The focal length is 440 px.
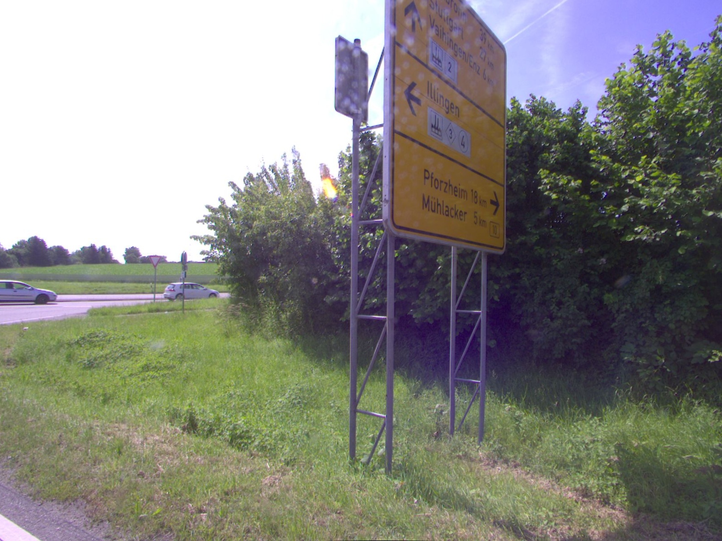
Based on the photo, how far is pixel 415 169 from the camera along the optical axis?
154 inches

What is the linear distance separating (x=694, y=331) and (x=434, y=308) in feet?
12.1

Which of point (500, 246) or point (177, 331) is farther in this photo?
point (177, 331)

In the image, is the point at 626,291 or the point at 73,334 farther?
the point at 73,334

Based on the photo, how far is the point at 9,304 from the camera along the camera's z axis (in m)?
27.7

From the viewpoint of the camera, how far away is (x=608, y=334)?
23.1 ft

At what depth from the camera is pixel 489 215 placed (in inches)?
208

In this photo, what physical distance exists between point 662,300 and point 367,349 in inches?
206

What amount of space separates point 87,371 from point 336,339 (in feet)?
16.3

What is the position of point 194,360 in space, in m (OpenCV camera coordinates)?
(-3.45, 1.81, 9.31)

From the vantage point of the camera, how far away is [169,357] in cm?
948

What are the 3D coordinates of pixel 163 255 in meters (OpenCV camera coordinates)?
(-11.61, -0.82, 26.66)

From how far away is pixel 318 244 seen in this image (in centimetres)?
1084

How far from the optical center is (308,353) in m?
9.47

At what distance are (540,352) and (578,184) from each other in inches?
102

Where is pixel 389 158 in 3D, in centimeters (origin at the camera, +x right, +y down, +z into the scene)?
(21, -82, 336)

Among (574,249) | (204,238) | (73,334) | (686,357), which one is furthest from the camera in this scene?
(204,238)

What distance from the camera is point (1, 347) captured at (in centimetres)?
1210

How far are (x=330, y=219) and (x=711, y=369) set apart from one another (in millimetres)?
7085

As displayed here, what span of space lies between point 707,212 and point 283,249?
354 inches

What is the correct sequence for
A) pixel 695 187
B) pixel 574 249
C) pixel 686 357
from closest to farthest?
1. pixel 686 357
2. pixel 695 187
3. pixel 574 249

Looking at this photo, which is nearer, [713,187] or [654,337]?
[713,187]

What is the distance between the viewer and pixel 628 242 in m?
6.61
